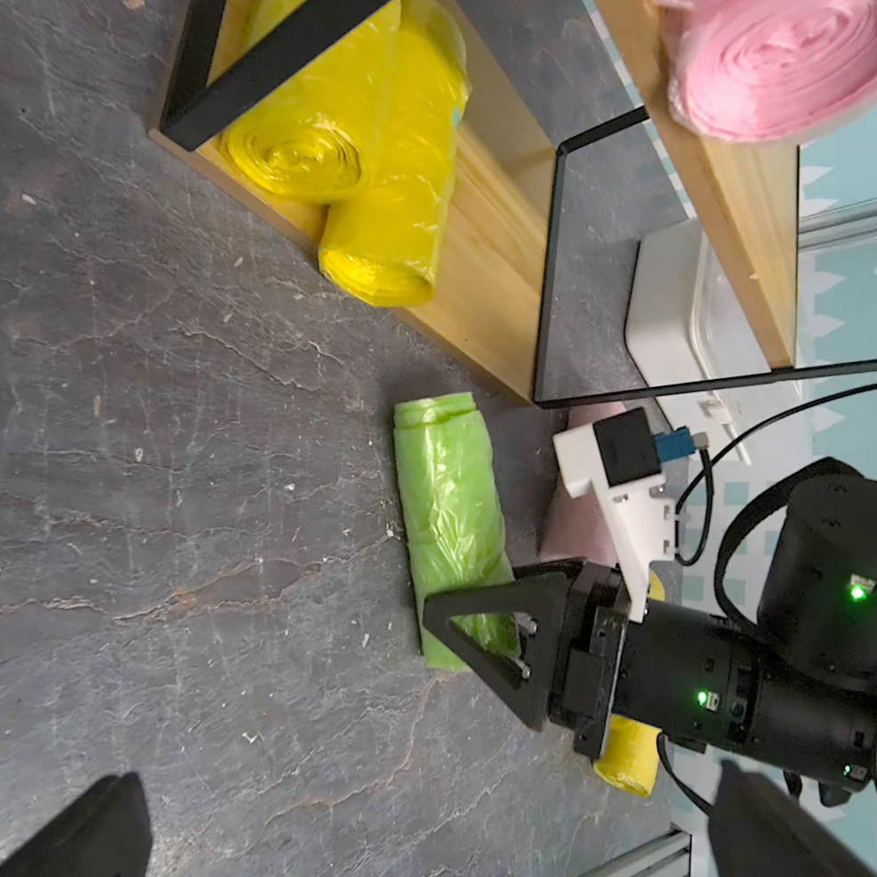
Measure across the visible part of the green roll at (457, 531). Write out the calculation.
Actual span ≈ 5.5 cm
Opposite edges: (406, 539), (504, 525)
Apparent span = √((504 - 406)² + (539 - 525)²) = 99 px
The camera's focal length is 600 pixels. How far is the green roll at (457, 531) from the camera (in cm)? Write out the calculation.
Distance from the camera = focal length × actual span / apparent span = 600 × 5.5 / 99 = 33.3 cm
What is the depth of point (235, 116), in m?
0.205
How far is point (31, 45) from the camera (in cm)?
20.1
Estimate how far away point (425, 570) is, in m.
0.319
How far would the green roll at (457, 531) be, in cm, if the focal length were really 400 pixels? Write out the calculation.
Distance from the camera = focal length × actual span / apparent span = 400 × 5.5 / 99 = 22.2 cm
